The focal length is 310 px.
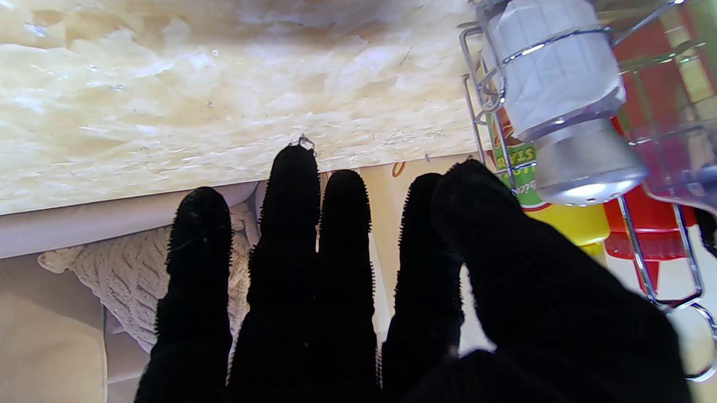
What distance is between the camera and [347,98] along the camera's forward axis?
215 millimetres

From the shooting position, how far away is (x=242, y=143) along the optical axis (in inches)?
10.28

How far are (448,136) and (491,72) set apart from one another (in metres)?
0.225

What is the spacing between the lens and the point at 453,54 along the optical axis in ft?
0.592

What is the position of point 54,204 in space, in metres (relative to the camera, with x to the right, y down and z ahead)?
(-0.319, 0.005, 0.331)

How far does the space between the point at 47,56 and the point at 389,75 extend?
0.167 meters

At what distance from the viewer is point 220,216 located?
96mm

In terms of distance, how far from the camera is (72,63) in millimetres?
131

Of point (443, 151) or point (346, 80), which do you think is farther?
point (443, 151)

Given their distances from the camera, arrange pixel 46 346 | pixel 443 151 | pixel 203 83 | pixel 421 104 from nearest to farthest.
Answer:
pixel 203 83, pixel 421 104, pixel 46 346, pixel 443 151

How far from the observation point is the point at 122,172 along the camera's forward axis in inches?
10.83

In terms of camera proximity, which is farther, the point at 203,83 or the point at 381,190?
the point at 381,190

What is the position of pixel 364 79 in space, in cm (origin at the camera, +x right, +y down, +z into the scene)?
(1.3, -7.6, 19.2)

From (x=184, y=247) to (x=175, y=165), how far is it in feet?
0.755

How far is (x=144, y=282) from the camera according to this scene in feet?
1.096

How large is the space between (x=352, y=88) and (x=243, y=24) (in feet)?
0.283

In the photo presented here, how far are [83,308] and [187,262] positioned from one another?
33.6cm

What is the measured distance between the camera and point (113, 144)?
0.707ft

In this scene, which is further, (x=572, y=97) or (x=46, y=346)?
(x=46, y=346)

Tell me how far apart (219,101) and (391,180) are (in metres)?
0.291

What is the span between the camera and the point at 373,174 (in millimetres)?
434

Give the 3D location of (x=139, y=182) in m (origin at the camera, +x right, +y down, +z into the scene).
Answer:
(-0.212, -0.017, 0.314)

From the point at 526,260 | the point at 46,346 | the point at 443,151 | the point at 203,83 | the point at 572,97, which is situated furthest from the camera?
the point at 443,151
